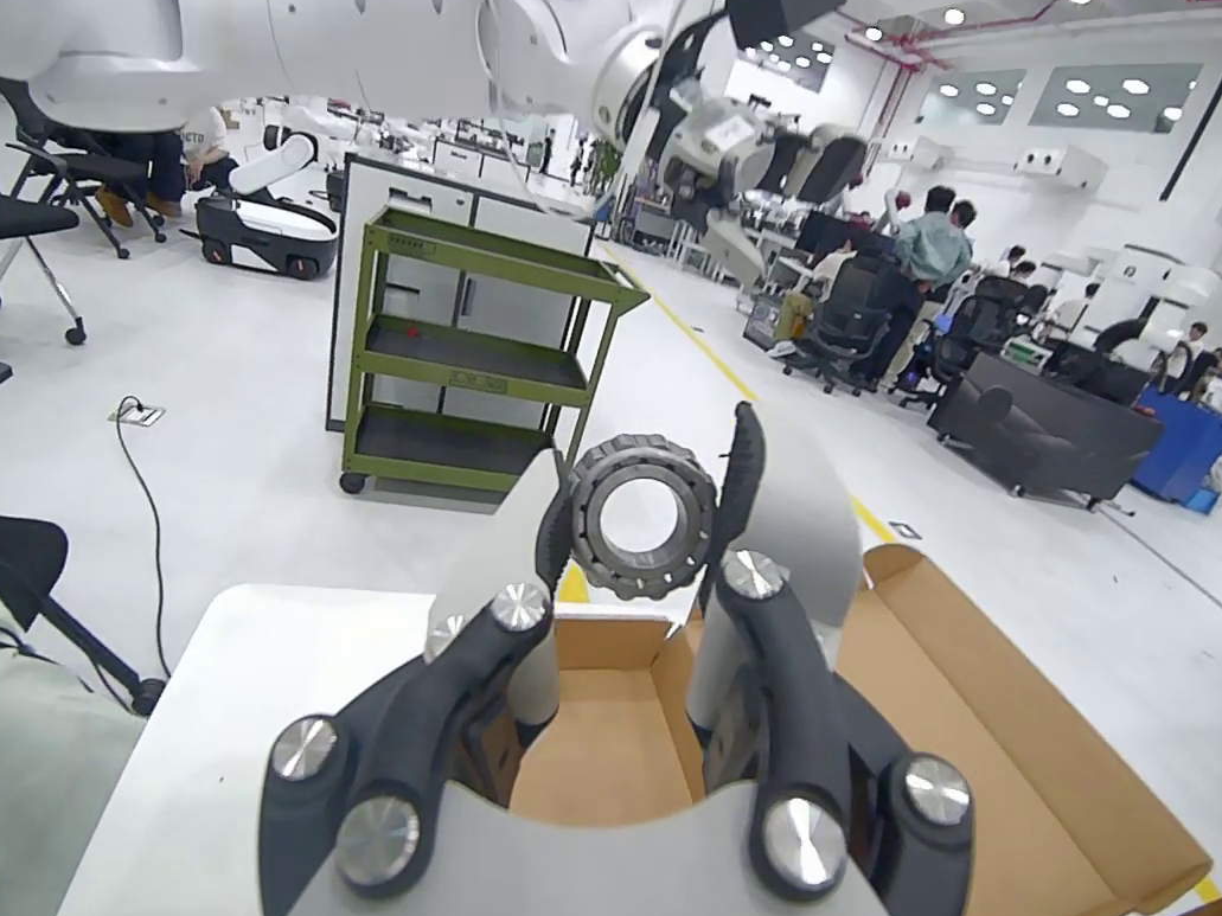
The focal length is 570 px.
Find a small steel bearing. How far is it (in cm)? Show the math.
Position in the image: (632, 456)
Edges: (643, 435), (643, 596)
Apparent size = 596 − 435 = 161 px
True size ≈ 3.5 cm
Distance from the camera = focal length × true size ÷ apparent size = 570 × 3.5 ÷ 161 = 12.4 cm
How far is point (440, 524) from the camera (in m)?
1.62
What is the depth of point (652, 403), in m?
2.73
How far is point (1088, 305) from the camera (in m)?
2.93
